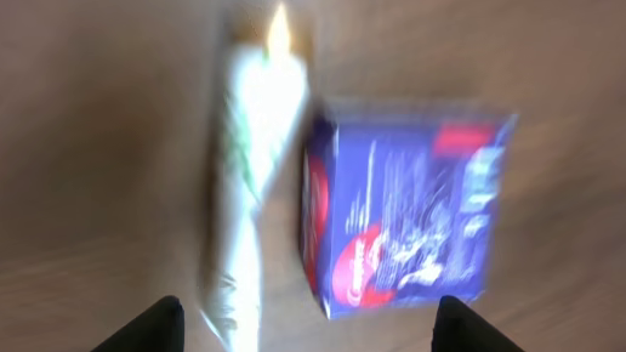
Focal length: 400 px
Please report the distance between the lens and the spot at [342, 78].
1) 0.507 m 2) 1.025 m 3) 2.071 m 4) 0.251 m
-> 4
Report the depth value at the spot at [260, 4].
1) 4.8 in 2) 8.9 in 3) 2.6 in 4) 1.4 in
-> 2
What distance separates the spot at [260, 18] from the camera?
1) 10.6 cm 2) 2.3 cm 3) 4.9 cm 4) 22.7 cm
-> 4
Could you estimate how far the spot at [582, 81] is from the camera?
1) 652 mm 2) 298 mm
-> 2
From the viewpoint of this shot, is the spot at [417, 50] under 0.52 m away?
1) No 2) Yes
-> 2
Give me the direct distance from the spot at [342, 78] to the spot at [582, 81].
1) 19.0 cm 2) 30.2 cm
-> 1
